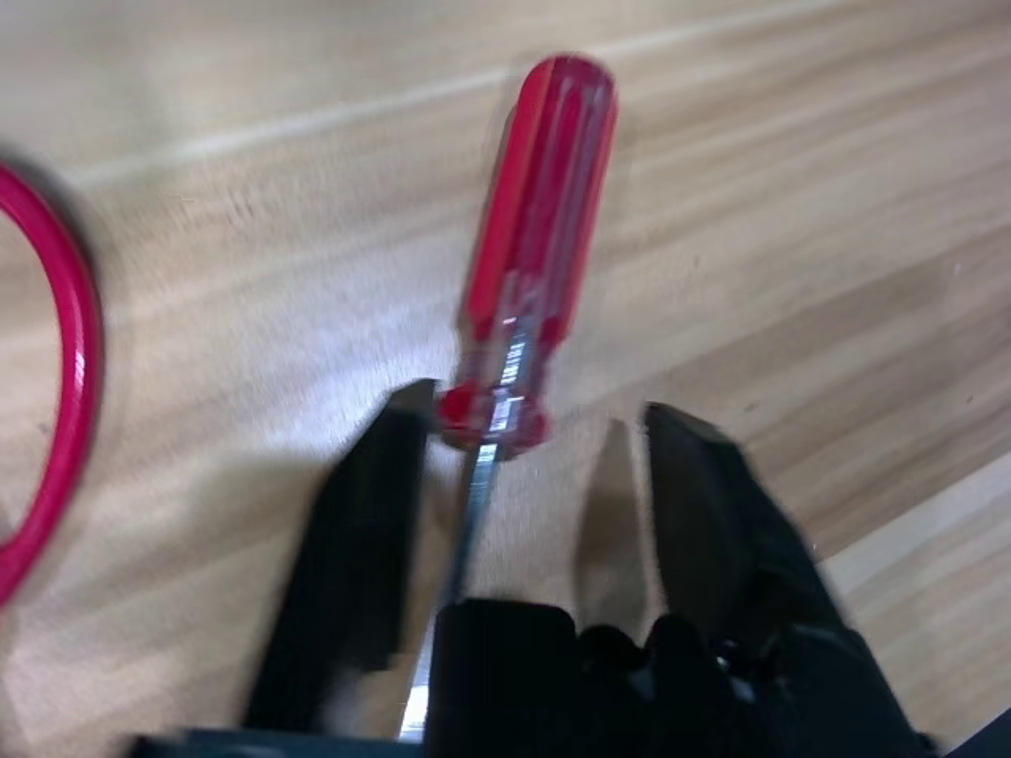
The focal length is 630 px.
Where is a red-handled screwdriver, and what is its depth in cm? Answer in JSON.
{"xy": [545, 193], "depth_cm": 12.4}
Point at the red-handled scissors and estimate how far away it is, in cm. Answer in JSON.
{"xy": [68, 275], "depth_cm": 11.6}
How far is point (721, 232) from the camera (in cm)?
14.8
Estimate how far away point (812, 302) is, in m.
0.148
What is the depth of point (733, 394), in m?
0.140
